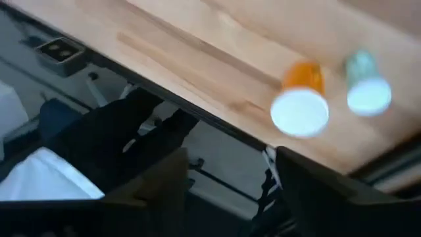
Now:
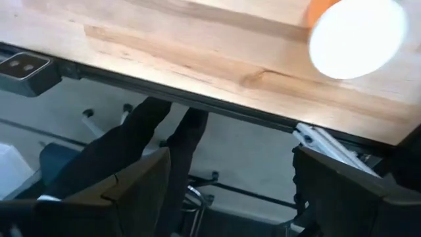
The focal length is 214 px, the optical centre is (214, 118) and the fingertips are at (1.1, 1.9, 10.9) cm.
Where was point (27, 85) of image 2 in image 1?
[62, 69]
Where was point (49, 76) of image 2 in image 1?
[80, 63]
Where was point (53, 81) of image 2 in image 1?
[81, 66]
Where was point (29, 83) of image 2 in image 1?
[64, 68]
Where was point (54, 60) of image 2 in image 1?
[84, 49]
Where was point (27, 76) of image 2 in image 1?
[64, 61]
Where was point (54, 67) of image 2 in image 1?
[84, 55]
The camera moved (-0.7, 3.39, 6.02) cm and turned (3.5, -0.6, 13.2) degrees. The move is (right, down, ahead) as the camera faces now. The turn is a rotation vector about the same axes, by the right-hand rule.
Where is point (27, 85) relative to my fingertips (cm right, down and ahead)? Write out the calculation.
Same point in image 1: (62, 69)
Lens distortion: small
Corrected for the turn = (62, 69) rotated by (-3.5, 0.6, -13.2) degrees = (61, 118)
Shift in x = 61 − 27 = 34 px
Pixels from centre = 61 − 214 = -153 px
Depth = (focal length × move right − pixels from centre × move ahead) / shift = (214 × (-0.7) − (-153) × 6.02) / 34 = (-149.8 − (-921.06)) / 34 = 771.26 / 34 = 22.7 cm
Right of the camera ≈ -20.2 cm
Down from the camera ≈ -3.5 cm
From the fingertips = (right, down, depth) − fingertips = (-20.2, -3.5, 22.7) − (1.1, 1.9, 10.9) = (-21.3, -5.4, 11.8) cm
Would closing now pinch that exact spot? no
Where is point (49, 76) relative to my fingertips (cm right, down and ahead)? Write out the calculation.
Same point in image 1: (80, 63)
Lens distortion: small
Corrected for the turn = (80, 63) rotated by (-3.5, 0.6, -13.2) degrees = (77, 108)
Shift in y = 108 − 76 = 32 px
Pixels from centre = 108 − 118 = -10 px
Depth = (focal length × move down − pixels from centre × move ahead) / shift = (214 × 3.39 − (-10) × 6.02) / 32 = (725.46 − (-60.2)) / 32 = 785.66 / 32 = 24.6 cm
Right of the camera ≈ -19.3 cm
Down from the camera ≈ -4.8 cm
From the fingertips = (right, down, depth) − fingertips = (-19.3, -4.8, 24.6) − (1.1, 1.9, 10.9) = (-20.4, -6.7, 13.7) cm
Would closing now pinch that exact spot? no
